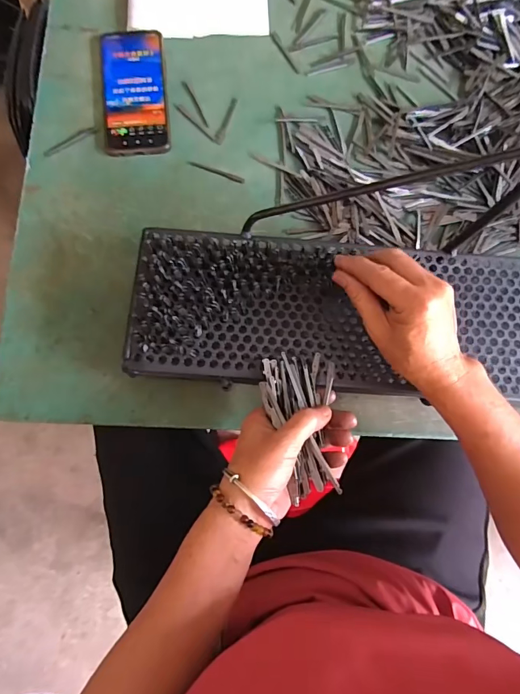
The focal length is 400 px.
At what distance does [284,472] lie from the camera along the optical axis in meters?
0.310

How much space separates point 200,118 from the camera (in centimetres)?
49.0

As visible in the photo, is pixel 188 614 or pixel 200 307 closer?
pixel 188 614

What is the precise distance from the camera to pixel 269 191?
1.567 ft

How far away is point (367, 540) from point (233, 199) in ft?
1.368

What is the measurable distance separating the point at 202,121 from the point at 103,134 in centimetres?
12.1

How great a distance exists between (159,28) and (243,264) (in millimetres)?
366

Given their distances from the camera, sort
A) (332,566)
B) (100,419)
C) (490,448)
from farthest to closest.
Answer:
1. (100,419)
2. (332,566)
3. (490,448)

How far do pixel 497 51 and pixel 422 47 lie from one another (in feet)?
0.300

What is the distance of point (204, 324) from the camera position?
37.1cm

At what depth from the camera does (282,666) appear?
23.4 centimetres

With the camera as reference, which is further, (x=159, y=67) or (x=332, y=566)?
(x=159, y=67)

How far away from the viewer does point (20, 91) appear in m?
0.481

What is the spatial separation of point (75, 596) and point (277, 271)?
3.284 feet

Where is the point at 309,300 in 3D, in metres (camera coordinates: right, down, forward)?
(0.047, -0.045, 0.385)

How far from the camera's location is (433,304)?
11.52 inches

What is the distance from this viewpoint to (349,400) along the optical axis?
42.8 centimetres

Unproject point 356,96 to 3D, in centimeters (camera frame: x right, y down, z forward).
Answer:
(12.0, -31.2, 49.8)

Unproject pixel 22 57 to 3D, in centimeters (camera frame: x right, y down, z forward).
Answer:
(-28.7, -35.0, 48.3)

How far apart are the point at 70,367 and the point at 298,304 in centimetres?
25.6

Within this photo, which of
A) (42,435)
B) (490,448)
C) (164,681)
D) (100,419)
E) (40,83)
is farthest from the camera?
(42,435)

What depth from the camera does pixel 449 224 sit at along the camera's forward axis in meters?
0.470
